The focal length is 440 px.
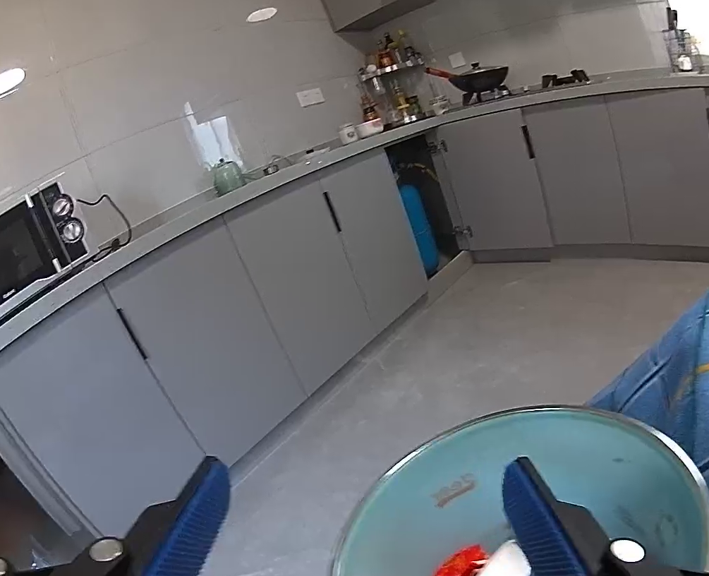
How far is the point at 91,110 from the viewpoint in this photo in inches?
55.58

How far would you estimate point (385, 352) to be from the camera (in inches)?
67.43

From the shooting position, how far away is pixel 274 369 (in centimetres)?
134.8

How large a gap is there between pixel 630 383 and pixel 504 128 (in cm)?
168.4

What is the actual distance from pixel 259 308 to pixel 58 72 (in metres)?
1.312

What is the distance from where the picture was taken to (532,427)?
0.935 feet

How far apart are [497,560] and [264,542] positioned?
91.6cm

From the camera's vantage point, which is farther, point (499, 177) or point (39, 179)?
point (499, 177)

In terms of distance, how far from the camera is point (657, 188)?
1.461 metres

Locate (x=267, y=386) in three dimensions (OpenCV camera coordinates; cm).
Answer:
(-27.4, 30.5, 132.8)

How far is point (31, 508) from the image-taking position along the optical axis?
1481 mm

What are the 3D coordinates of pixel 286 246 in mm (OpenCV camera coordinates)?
(-216, -135, 1386)

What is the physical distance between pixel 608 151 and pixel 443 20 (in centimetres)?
135.2

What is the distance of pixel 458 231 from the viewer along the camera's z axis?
2.228 metres

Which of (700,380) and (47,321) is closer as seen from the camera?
(700,380)

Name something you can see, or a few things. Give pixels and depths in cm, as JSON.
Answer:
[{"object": "light-blue trash bin", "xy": [569, 452], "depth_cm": 27.4}]

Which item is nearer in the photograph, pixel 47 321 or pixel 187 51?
pixel 47 321

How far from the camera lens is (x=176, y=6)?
1.636 metres
